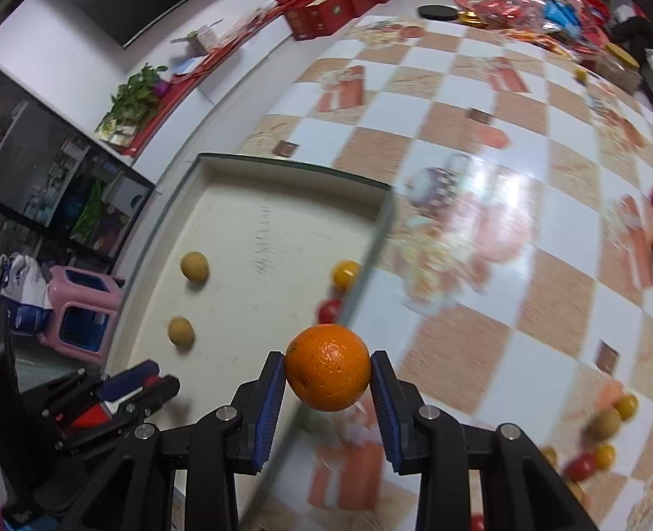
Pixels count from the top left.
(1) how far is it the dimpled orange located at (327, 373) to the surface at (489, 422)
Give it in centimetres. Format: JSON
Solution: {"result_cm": 13.1}
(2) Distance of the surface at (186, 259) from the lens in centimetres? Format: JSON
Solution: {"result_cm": 22.5}
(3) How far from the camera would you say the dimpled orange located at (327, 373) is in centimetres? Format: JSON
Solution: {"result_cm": 10.0}
